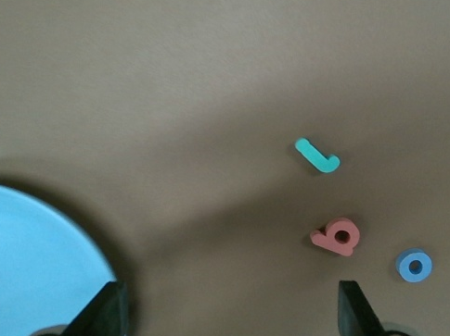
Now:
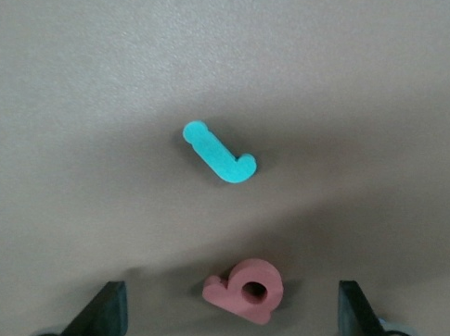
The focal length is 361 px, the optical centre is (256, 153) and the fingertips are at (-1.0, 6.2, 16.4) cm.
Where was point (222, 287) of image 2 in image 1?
[322, 235]
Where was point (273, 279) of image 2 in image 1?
[353, 228]
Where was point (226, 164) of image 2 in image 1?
[322, 162]
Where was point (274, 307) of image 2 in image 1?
[354, 245]
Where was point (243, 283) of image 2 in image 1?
[335, 231]
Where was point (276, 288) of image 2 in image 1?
[355, 233]
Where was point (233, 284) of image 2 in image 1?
[329, 233]
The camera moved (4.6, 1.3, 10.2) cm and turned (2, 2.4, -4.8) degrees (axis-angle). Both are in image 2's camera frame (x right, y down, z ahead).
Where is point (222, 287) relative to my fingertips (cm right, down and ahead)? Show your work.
Same point in image 1: (322, 235)
Lens distortion: small
With the camera's turn undone = (322, 235) rotated by (-2, -2.4, 4.8) degrees = (299, 252)
Disparity in x = 299 - 222 = 77 px
Pixels from centre = 299 - 256 = 43 px
Depth = (focal length * move right - pixels from centre * move ahead) / disparity = (361 * 4.6 - 43 * 10.2) / 77 = (1660.6 - 438.6) / 77 = 1222 / 77 = 15.9 cm
Right of the camera = (x - centre x) * depth / focal length = (222 - 256) * 15.9 / 361 = -1.5 cm
Down from the camera = (y - centre y) * depth / focal length = (287 - 153) * 15.9 / 361 = 5.9 cm
Offset = (right, down, depth) - fingertips = (-1.5, 5.9, 15.9) - (-1.0, 6.2, 16.4) = (-0.5, -0.3, -0.5) cm
Would the fingertips close on that exact spot? yes
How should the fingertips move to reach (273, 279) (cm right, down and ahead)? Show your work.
Same point in image 1: (353, 228)
Lens distortion: small
With the camera's turn undone = (353, 228) rotated by (-2, -2.4, 4.8) degrees = (331, 248)
Disparity in x = 331 - 273 = 58 px
Pixels from centre = 331 - 256 = 75 px
Depth = (focal length * move right - pixels from centre * move ahead) / disparity = (361 * 4.6 - 75 * 10.2) / 58 = (1660.6 - 765) / 58 = 895.6 / 58 = 15.4 cm
Right of the camera = (x - centre x) * depth / focal length = (273 - 256) * 15.4 / 361 = 0.7 cm
Down from the camera = (y - centre y) * depth / focal length = (279 - 153) * 15.4 / 361 = 5.4 cm
Offset = (right, down, depth) - fingertips = (0.7, 5.4, 15.4) - (-1.0, 6.2, 16.4) = (1.7, -0.8, -1.0) cm
Would the fingertips close on that exact spot? yes
